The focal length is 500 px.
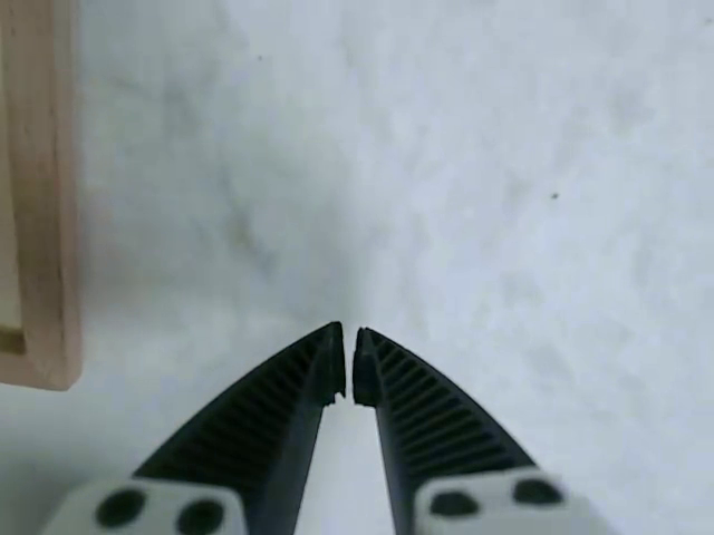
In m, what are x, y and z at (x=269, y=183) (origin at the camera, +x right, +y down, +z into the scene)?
(-0.023, -0.020, 0.117)

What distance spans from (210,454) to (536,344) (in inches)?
3.41

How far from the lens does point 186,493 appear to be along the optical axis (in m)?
0.074

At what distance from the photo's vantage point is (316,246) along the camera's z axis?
0.123 m

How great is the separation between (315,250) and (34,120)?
6.5cm

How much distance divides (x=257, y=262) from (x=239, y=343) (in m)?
0.024

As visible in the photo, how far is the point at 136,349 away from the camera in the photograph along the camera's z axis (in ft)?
0.435

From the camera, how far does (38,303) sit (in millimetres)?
118

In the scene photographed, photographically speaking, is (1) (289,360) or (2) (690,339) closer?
(1) (289,360)

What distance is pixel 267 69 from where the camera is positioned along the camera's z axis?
107mm

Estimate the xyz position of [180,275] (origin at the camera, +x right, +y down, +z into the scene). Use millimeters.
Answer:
(-47, 2, 125)

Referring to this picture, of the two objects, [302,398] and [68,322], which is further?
[68,322]

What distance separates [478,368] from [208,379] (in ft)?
0.240

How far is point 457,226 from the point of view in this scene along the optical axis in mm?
121

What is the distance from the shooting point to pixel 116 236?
121 mm

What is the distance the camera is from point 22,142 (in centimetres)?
10.5

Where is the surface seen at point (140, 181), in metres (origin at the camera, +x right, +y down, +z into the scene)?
(-0.053, -0.020, 0.116)

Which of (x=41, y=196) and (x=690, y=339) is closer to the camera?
(x=41, y=196)

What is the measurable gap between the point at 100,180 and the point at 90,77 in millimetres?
22

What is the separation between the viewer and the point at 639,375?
0.452 feet
